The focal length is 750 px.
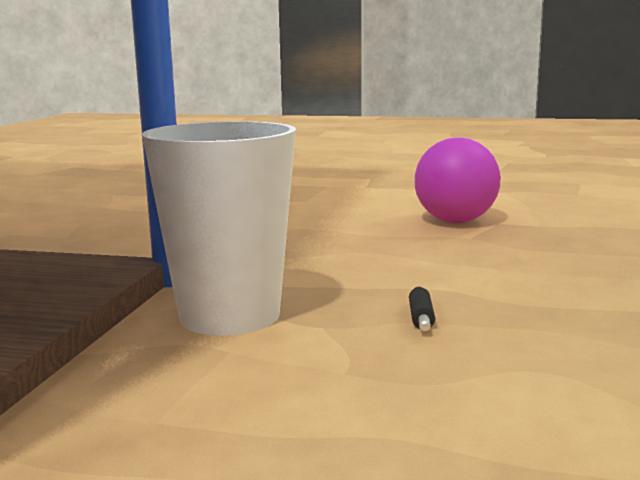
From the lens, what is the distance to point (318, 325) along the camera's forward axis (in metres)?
0.39

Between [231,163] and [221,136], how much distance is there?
0.236ft

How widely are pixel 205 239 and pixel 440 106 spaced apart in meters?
3.10

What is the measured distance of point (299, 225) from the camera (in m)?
0.59

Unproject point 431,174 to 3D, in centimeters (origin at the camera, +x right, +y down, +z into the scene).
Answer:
(8.4, -4.9, 56.1)

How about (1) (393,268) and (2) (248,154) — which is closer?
(2) (248,154)

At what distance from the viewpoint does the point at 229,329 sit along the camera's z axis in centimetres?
38.0

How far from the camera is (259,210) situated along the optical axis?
1.191 feet

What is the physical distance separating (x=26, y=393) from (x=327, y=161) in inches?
23.07

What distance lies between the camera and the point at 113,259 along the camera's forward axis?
460mm

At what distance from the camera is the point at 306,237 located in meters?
0.56

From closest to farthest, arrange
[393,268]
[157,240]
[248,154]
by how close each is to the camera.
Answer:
[248,154], [157,240], [393,268]

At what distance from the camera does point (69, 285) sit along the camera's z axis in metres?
0.41

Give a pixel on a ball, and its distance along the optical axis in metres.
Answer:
[457,180], 0.552 metres

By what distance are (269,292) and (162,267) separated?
96 millimetres

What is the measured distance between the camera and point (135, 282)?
16.44 inches

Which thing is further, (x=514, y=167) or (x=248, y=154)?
(x=514, y=167)

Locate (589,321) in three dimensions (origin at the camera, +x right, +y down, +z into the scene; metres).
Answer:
(0.141, 0.043, 0.391)

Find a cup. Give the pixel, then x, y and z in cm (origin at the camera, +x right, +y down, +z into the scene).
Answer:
(223, 219), at (-4.6, -1.0, 35.8)
